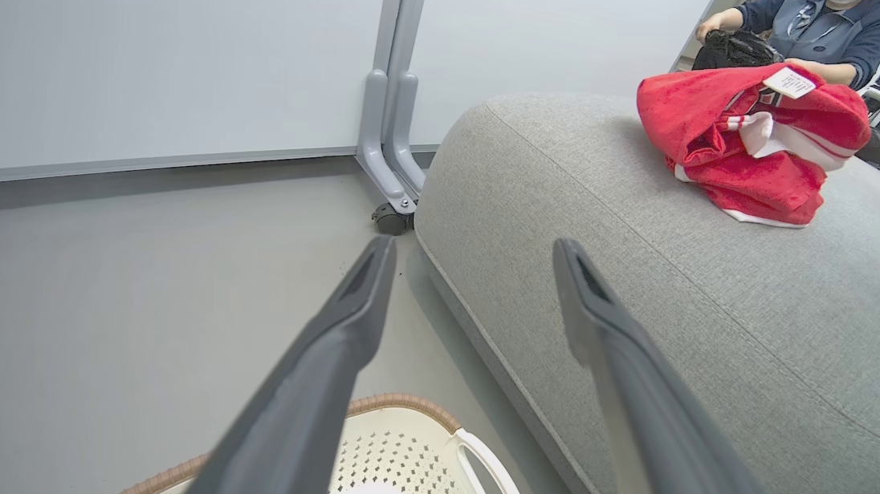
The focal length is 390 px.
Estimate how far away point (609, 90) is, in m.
1.138
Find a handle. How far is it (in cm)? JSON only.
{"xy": [467, 440], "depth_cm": 33.1}
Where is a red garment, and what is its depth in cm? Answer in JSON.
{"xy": [753, 142], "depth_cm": 33.9}
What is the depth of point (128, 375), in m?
0.426
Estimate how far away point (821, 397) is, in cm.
25.2
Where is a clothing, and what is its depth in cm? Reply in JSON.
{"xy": [832, 38], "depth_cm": 136.5}
